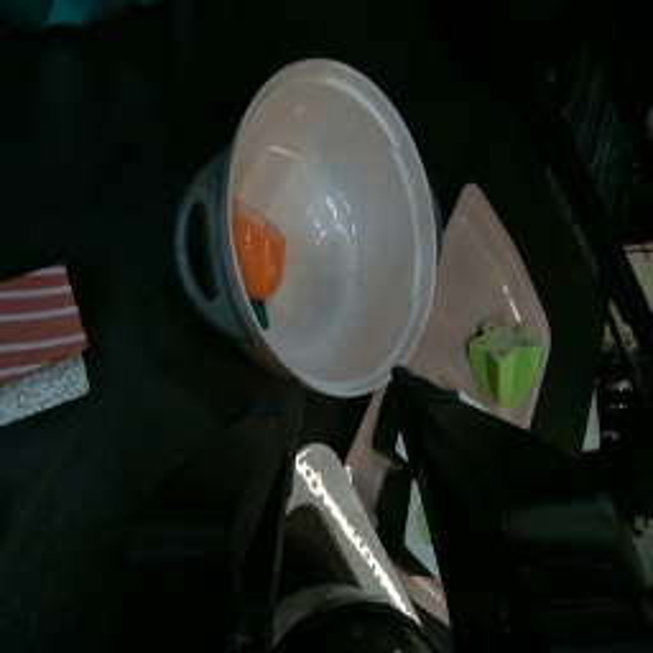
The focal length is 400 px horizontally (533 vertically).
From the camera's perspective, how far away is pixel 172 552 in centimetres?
7.0

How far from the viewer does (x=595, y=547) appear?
6.9cm

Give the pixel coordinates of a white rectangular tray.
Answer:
(485, 269)

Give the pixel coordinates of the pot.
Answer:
(320, 230)

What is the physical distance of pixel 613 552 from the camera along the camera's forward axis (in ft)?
0.23

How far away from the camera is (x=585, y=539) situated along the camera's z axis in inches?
2.73

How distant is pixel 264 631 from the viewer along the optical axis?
98 millimetres
